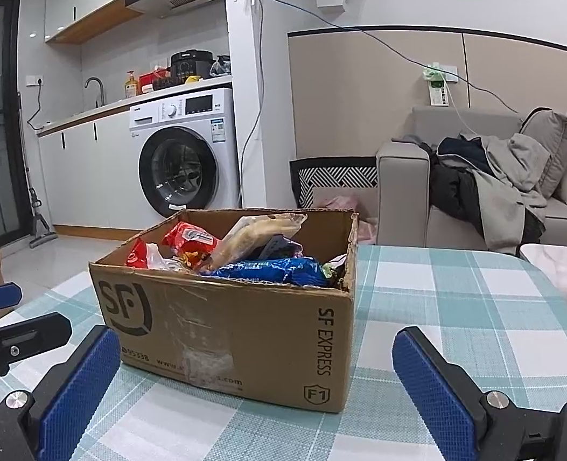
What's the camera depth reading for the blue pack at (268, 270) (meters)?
0.22
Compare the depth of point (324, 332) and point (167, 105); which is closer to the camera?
point (324, 332)
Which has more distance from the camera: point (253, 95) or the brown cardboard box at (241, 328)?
point (253, 95)
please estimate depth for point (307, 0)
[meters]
2.24
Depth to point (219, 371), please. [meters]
0.24
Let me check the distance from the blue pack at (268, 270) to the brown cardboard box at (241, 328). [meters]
0.04
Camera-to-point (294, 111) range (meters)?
2.49
